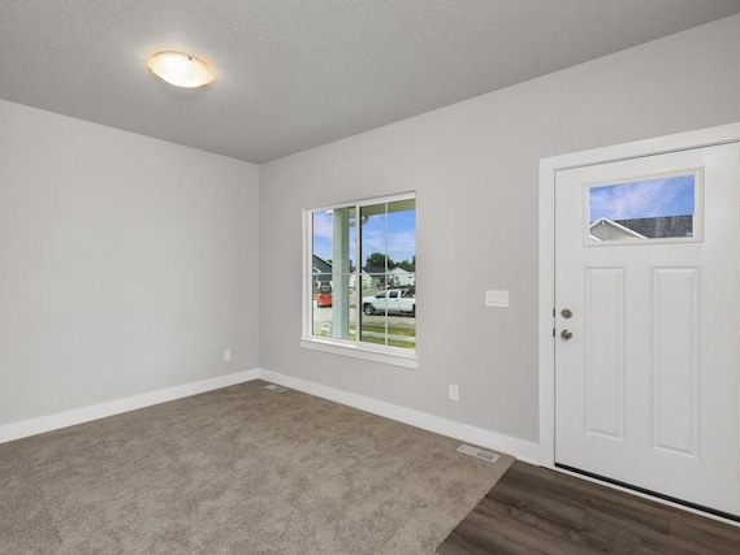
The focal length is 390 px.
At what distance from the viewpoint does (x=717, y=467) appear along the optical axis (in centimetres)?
224

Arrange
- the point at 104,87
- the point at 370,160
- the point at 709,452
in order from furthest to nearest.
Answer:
the point at 370,160, the point at 104,87, the point at 709,452

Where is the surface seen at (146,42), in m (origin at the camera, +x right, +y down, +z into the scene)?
(-1.34, -1.40, 2.27)

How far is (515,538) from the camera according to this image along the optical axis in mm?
2023

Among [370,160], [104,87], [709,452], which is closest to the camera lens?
[709,452]

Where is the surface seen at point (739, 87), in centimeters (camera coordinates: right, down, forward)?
(197, -101, 218)

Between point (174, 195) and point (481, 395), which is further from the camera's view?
point (174, 195)

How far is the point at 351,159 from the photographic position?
3.92 metres

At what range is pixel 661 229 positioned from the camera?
239 centimetres

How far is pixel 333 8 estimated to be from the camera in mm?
2042

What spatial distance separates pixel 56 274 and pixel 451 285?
338 cm

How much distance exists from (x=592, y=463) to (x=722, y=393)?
838 millimetres

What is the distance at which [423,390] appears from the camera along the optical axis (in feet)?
11.2

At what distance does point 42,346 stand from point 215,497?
7.17ft

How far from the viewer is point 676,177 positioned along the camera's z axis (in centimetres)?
235

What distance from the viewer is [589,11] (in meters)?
2.12

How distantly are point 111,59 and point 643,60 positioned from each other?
10.8ft

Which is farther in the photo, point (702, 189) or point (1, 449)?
point (1, 449)

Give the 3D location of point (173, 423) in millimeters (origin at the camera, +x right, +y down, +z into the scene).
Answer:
(-1752, 1296, 3400)

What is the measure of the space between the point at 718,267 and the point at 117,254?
14.9ft

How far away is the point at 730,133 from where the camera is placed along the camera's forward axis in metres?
2.18

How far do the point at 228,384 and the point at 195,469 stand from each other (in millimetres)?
1980

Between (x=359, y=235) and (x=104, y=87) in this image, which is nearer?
(x=104, y=87)
